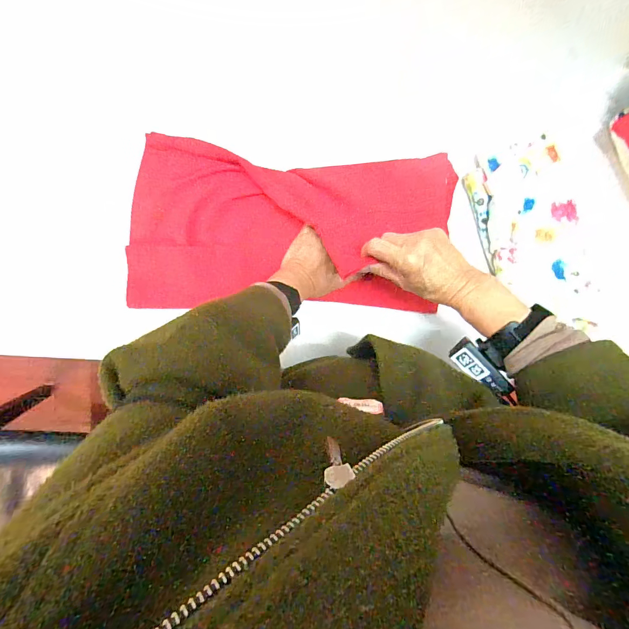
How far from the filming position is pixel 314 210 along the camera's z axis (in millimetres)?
519

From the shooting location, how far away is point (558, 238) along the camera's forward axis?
505mm

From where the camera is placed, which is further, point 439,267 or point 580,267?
point 580,267

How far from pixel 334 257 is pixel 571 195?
34.4cm

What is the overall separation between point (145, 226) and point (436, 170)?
1.398 ft

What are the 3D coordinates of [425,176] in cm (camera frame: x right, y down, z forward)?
(16.2, -20.1, 50.6)

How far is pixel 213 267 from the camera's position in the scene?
1.716 feet

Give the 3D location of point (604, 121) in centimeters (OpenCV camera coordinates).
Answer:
(44.0, -29.3, 52.5)

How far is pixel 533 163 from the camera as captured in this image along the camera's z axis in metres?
0.48

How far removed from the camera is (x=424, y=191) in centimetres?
51.3

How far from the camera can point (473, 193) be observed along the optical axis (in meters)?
0.51

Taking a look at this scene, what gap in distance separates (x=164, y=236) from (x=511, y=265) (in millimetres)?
505

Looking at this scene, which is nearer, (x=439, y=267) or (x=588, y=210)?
(x=439, y=267)

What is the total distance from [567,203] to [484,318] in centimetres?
27.9

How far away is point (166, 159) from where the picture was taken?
1.563 feet

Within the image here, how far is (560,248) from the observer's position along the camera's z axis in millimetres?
508

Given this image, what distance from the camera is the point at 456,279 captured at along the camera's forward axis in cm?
37.1

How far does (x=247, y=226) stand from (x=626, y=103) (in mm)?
584

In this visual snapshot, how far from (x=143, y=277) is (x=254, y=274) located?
0.16 m

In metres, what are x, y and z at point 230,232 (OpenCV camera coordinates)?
(-0.124, -0.121, 0.513)
